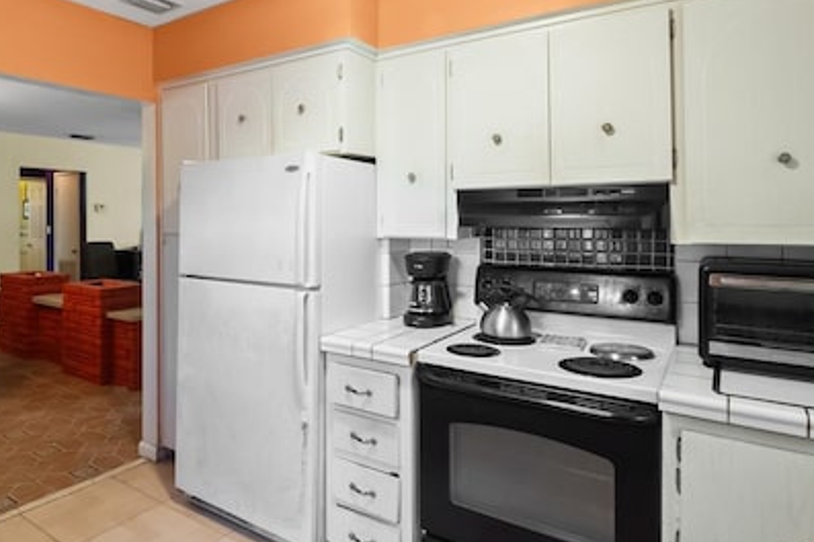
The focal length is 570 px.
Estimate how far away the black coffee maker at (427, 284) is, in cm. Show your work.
Edge pixels: (427, 250), (427, 328)
Real span: about 34.3 cm
Span in the image = 328 - 250 = 78 px
Distance = focal length * real span / span in the image = 570 * 34.3 / 78 = 250.7 cm
